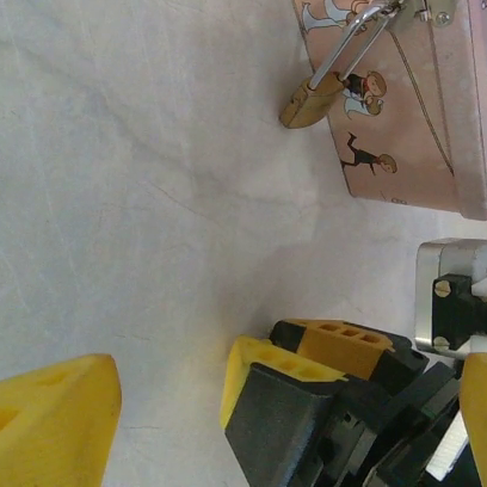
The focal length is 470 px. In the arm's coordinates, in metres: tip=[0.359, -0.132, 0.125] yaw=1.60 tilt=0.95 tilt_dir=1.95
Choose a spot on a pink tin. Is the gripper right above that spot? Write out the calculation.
Pink tin: at (448, 69)
Where the gripper would land: (40, 276)
Error right in the image ≈ 0.139 m
Error up in the image ≈ 0.071 m
Image right, in the arm's axes = (cos(yaw), sin(yaw)) = (cos(1.60), sin(1.60)) = (-0.029, 1.000)
Image up, in the arm's axes = (-sin(yaw), cos(yaw)) = (-1.000, -0.029)
Move = error right × image right + error up × image up = 0.139 × (-0.029, 1.000) + 0.071 × (-1.000, -0.029) = (-0.075, 0.137) m
Target = tip + move = (0.359, -0.132) + (-0.075, 0.137) = (0.284, 0.005) m
Length of the move = √((-0.075)² + 0.137²) = 0.156 m
Lined up (within 0.02 m)? 0.156 ≥ 0.02, so no
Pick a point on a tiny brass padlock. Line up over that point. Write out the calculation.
Tiny brass padlock: at (310, 103)
Where the gripper would land: (40, 276)
Error right in the image ≈ 0.117 m
Error up in the image ≈ 0.058 m
Image right, in the arm's axes = (cos(yaw), sin(yaw)) = (cos(1.60), sin(1.60)) = (-0.029, 1.000)
Image up, in the arm's axes = (-sin(yaw), cos(yaw)) = (-1.000, -0.029)
Move = error right × image right + error up × image up = 0.117 × (-0.029, 1.000) + 0.058 × (-1.000, -0.029) = (-0.061, 0.115) m
Target = tip + move = (0.359, -0.132) + (-0.061, 0.115) = (0.298, -0.017) m
Length of the move = √((-0.061)² + 0.115²) = 0.130 m
Lined up before moving (within 0.02 m)? 0.130 ≥ 0.02, so no
